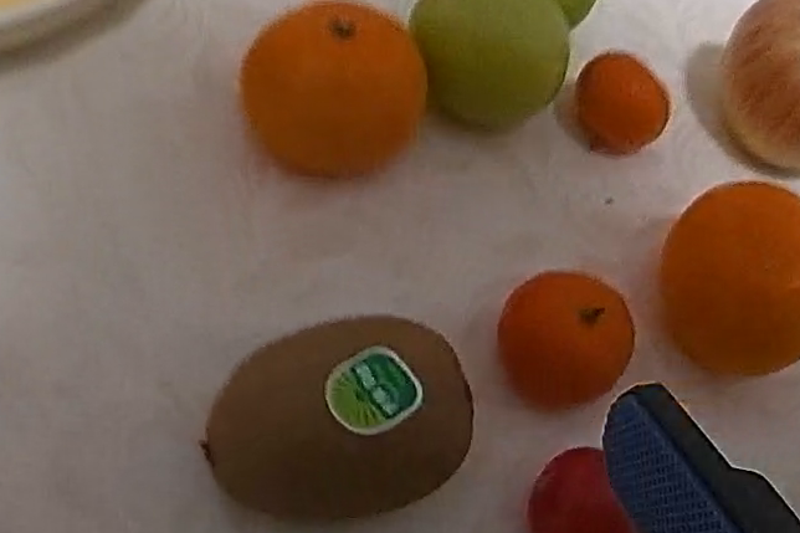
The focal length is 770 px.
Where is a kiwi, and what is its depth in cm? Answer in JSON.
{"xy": [343, 418], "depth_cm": 15.6}
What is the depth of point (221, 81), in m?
0.260
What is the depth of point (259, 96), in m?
0.223
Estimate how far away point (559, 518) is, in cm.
16.0
